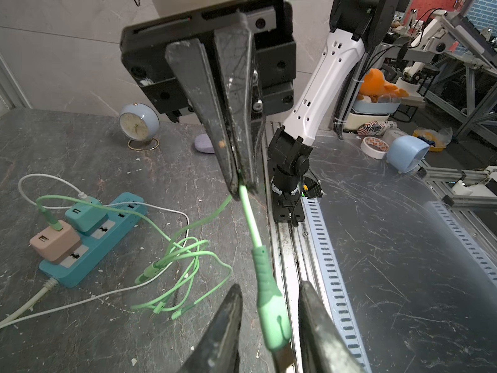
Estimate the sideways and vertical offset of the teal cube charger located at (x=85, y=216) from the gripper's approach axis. Left by 28.9 cm; down by 11.0 cm
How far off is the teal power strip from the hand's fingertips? 37.0 cm
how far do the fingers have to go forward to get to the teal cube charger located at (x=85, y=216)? 20.3 cm
